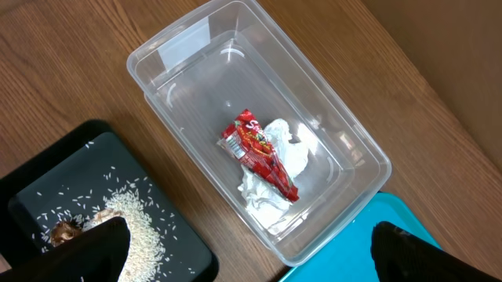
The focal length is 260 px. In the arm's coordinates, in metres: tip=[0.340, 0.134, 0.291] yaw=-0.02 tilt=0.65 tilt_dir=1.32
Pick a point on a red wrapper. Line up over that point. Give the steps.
Red wrapper: at (245, 141)
Going straight down, the gripper lands at: (217, 198)
Offset right in the image ≈ 0.031 m
Offset up in the image ≈ 0.077 m
Image right, in the arm's axes = (cos(yaw), sin(yaw)) = (cos(-0.02), sin(-0.02)) = (1.000, -0.020)
Image up, in the arm's axes = (-sin(yaw), cos(yaw)) = (0.020, 1.000)
Move = offset right × image right + offset up × image up = 0.031 × (1.000, -0.020) + 0.077 × (0.020, 1.000) = (0.033, 0.076) m
New position = tip + move = (0.340, 0.134) + (0.033, 0.076) = (0.373, 0.210) m
Distance to move = √(0.033² + 0.076²) = 0.083 m
Lined up already (within 0.02 m)? 0.083 ≥ 0.02, so no
